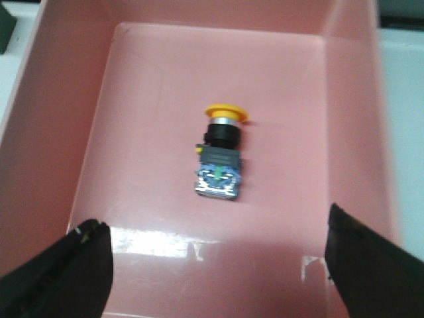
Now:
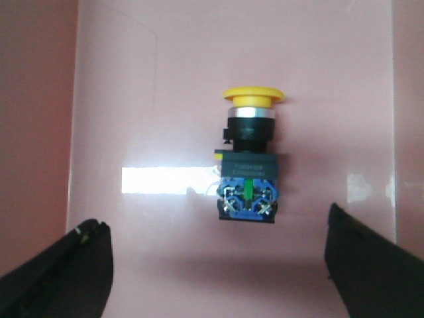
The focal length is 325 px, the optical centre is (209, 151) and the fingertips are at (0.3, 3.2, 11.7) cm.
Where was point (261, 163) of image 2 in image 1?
[229, 155]
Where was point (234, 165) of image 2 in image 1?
[209, 154]
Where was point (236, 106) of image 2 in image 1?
[214, 117]
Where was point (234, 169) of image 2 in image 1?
[209, 157]
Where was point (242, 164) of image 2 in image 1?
[215, 155]
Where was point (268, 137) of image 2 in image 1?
[235, 140]
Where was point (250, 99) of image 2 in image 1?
[224, 112]
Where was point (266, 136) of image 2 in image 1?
[234, 139]
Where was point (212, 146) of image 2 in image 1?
[195, 143]
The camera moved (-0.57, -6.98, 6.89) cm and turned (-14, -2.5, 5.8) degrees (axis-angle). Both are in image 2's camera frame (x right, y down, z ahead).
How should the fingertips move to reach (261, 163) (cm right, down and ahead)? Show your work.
Same point in image 1: (229, 155)
Lens distortion: small
Without the rotation = (229, 155) rotated by (14, 2.5, -5.8) degrees = (240, 71)
Disparity in y = 71 - 163 = -92 px
Pixels from centre = 71 - 151 = -80 px
Depth = (focal length * move down - pixels from centre * move ahead) / disparity = (325 * (-6.98) - (-80) * 6.89) / (-92) = (-2268.5 - (-551.2)) / (-92) = -1717.3 / (-92) = 18.7 cm
Right of the camera = (x - centre x) * depth / focal length = (261 - 209) * 18.7 / 325 = 3.0 cm
Down from the camera = (y - centre y) * depth / focal length = (163 - 151) * 18.7 / 325 = 0.7 cm
Offset = (right, down, depth) - fingertips = (3.0, 0.7, 18.7) - (0.3, 3.2, 11.7) = (2.7, -2.5, 7.0) cm
Between the fingers? no
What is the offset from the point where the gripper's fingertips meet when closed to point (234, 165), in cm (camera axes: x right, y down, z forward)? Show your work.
Same point in image 1: (209, 154)
Lens distortion: small
Without the rotation = (209, 154) rotated by (14, 2.5, -5.8) degrees = (220, 72)
Disparity in y = 72 - 165 = -93 px
Pixels from centre = 72 - 151 = -79 px
Depth = (focal length * move down - pixels from centre * move ahead) / disparity = (325 * (-6.98) - (-79) * 6.89) / (-93) = (-2268.5 - (-544.31)) / (-93) = -1724.19 / (-93) = 18.5 cm
Right of the camera = (x - centre x) * depth / focal length = (234 - 209) * 18.5 / 325 = 1.4 cm
Down from the camera = (y - centre y) * depth / focal length = (165 - 151) * 18.5 / 325 = 0.8 cm
Offset = (right, down, depth) - fingertips = (1.4, 0.8, 18.5) - (0.3, 3.2, 11.7) = (1.1, -2.4, 6.8) cm
Between the fingers? no
